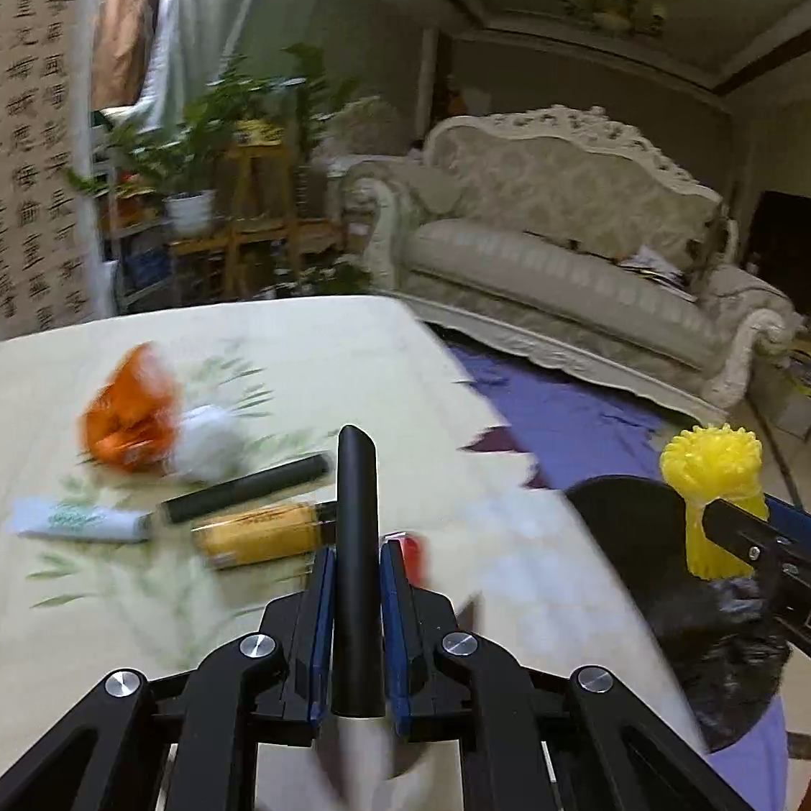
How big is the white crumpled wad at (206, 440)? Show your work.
True size ≈ 4.2 cm
Edge pixels: (203, 405), (211, 484)
Size in the image = sqrt((211 - 203)^2 + (484 - 405)^2) = 79 px
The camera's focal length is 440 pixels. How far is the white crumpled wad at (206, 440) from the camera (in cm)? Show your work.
Distance = focal length * true size / size in the image = 440 * 4.2 / 79 = 23.4 cm
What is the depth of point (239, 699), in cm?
6.3
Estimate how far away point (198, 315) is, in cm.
40.5
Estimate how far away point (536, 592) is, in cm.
19.6
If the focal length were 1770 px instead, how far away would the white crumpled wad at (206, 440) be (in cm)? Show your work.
Distance = focal length * true size / size in the image = 1770 * 4.2 / 79 = 94.1 cm
